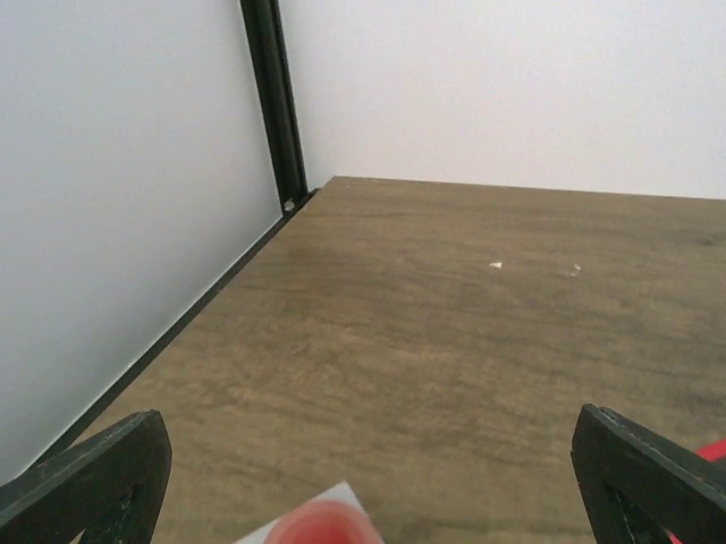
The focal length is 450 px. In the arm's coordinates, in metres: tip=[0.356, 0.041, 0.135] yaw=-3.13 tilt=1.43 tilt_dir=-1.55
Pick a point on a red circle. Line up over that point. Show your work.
Red circle: pixel (319, 523)
Spot straight below the gripper: below the picture
Offset right in the picture ≈ -0.030 m
Offset up in the picture ≈ 0.049 m
Picture right, in the arm's axes = (cos(yaw), sin(yaw)) = (cos(-3.13), sin(-3.13)) = (-1.000, -0.012)
Picture up, in the arm's axes = (-sin(yaw), cos(yaw)) = (0.012, -1.000)
Move = offset right × picture right + offset up × picture up = -0.030 × (-1.000, -0.012) + 0.049 × (0.012, -1.000) = (0.031, -0.049) m
New position = tip + move = (0.356, 0.041) + (0.031, -0.049) = (0.387, -0.008) m
Distance to move = √(0.031² + (-0.049)²) = 0.058 m
Lined up before moving (within 0.02 m)? 0.058 ≥ 0.02, so no
